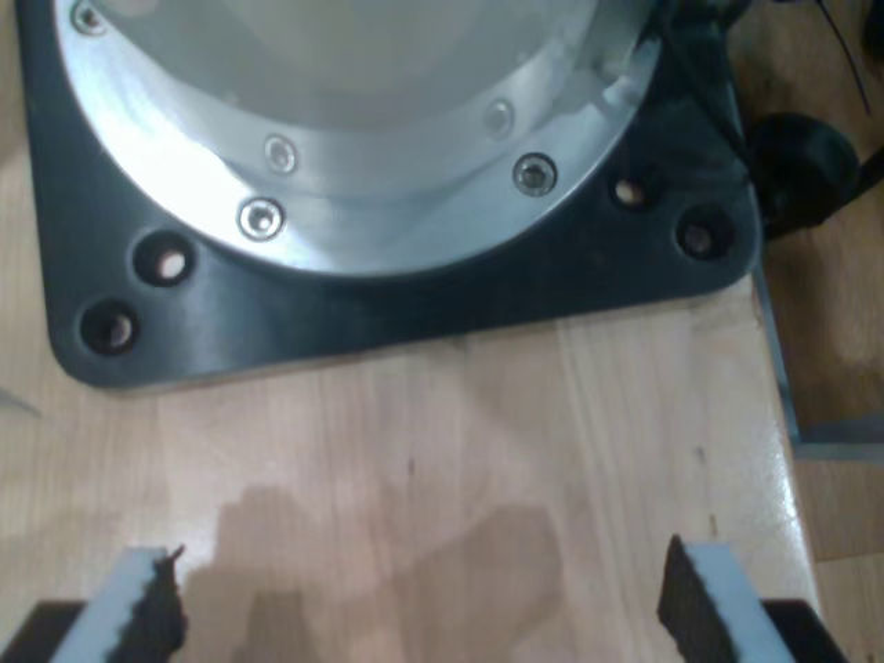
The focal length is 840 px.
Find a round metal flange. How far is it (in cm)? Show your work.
Pixel: (412, 194)
Opposite edges: (98, 138), (616, 139)
Apparent span = sqrt((616 - 98)**2 + (139 - 138)**2) = 518 px
Real span ~ 10.0 cm
Distance from the camera = focal length * real span / apparent span = 840 * 10.0 / 518 = 16.2 cm
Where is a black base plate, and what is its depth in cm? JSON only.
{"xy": [238, 316], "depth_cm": 17.2}
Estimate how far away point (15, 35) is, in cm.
18.2
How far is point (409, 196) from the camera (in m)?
0.16
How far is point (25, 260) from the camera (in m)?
0.18
